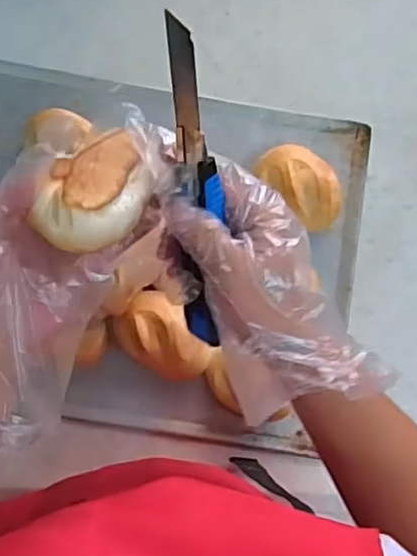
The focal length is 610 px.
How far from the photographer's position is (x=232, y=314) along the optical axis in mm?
341

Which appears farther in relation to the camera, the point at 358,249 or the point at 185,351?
the point at 358,249

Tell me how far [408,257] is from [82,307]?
356 millimetres

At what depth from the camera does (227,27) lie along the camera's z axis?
616mm

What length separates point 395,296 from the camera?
1.955 ft

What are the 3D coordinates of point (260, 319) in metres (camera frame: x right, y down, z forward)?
(0.027, 0.022, 0.333)

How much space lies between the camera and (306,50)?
0.633m

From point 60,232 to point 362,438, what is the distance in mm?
210

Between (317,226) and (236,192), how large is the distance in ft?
0.780

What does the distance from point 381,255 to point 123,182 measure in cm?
33.6

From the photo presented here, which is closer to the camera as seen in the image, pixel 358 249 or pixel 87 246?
pixel 87 246

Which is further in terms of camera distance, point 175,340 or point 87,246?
point 175,340

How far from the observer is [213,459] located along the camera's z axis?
53.9cm

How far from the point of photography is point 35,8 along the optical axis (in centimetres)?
59.6

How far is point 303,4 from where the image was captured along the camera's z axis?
635 millimetres

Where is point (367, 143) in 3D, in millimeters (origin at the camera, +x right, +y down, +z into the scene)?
(155, -131, 617)

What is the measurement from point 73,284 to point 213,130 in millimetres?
280

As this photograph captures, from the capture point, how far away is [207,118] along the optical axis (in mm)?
586

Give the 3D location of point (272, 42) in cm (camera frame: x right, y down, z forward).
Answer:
(6.3, -23.7, 62.9)

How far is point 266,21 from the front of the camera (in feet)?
2.064

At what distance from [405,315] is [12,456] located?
38.5 centimetres

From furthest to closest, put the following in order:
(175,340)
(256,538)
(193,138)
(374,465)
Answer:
1. (175,340)
2. (374,465)
3. (193,138)
4. (256,538)

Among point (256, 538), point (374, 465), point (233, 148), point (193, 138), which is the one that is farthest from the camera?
point (233, 148)
